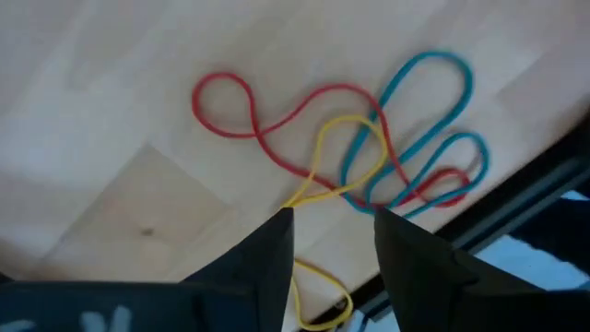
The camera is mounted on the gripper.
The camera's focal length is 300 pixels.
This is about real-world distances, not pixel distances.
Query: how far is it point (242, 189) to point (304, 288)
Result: 2.9 inches.
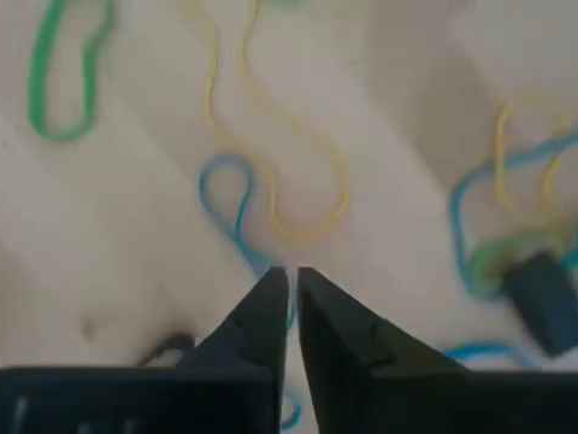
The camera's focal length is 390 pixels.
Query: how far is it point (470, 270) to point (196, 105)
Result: 6.3 inches.
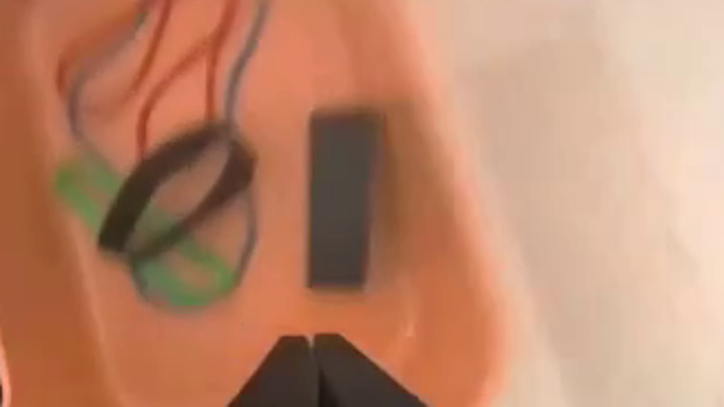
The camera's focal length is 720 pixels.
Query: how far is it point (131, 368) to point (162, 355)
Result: 0.5 inches.
